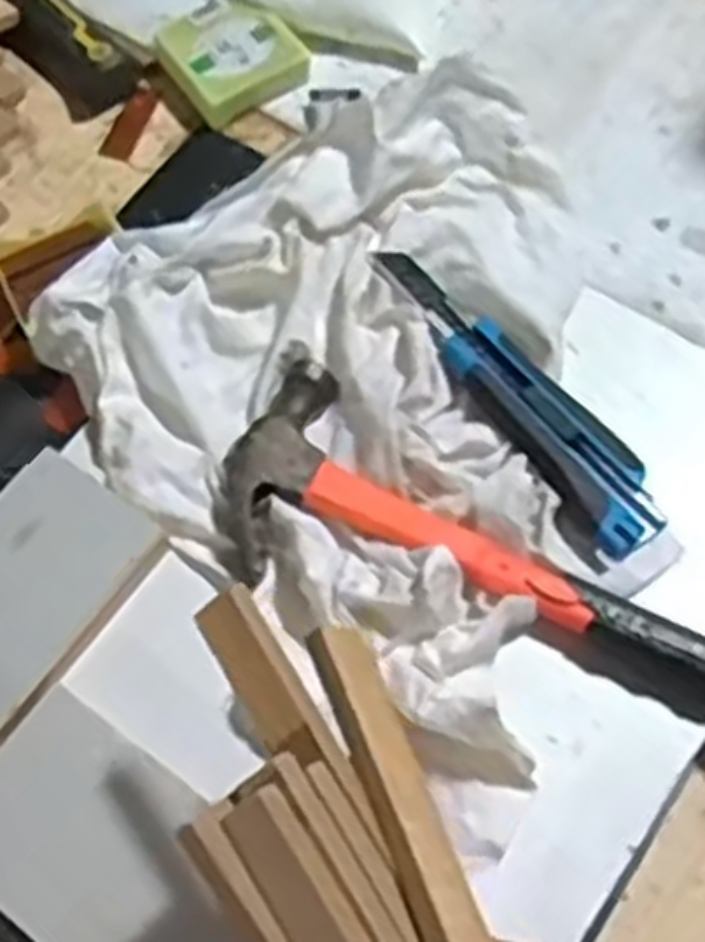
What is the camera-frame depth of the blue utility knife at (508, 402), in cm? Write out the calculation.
Edge pixels: (398, 253), (638, 550)
True size across the view ~ 17.2 cm
Size in the image = sqrt((638 - 398)**2 + (550 - 253)**2) = 382 px
Focal length ~ 1190 px
Depth = focal length * true size / size in the image = 1190 * 17.2 / 382 = 53.6 cm
